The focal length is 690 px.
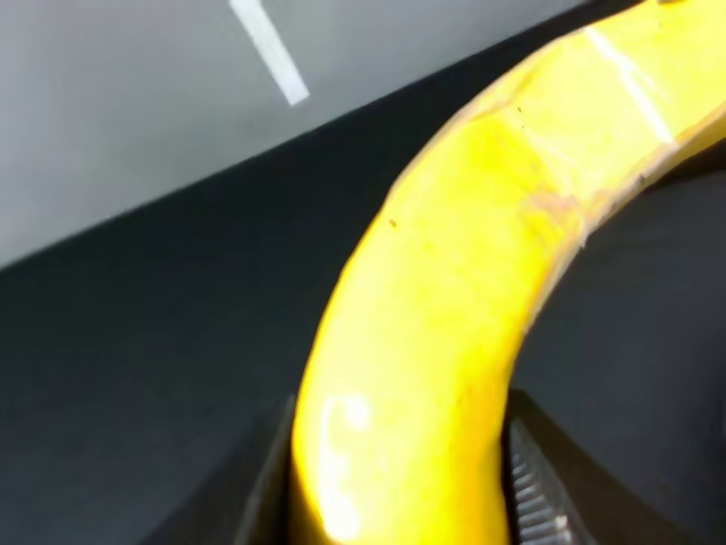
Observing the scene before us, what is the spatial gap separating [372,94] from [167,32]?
0.144m

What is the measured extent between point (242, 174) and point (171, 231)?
0.062 metres

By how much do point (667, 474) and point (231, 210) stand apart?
309 millimetres

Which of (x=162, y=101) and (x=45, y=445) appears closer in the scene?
(x=45, y=445)

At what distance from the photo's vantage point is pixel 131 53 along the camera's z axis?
46.8 centimetres

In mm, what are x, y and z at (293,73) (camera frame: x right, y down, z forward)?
(-50, -140, 496)

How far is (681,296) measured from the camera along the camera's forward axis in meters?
0.387

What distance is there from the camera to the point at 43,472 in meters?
0.428

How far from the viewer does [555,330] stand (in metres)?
0.400

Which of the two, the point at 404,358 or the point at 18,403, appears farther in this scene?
the point at 18,403

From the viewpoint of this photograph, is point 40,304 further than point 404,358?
Yes

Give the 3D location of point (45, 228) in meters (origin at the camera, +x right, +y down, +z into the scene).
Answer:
(-0.224, -0.028, 0.494)

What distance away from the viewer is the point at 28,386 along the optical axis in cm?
45.2

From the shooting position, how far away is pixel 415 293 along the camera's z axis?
0.295 ft

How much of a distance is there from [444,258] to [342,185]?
37.7cm

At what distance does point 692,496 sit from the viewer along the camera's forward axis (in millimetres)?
360

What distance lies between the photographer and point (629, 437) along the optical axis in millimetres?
376

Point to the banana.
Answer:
(455,308)
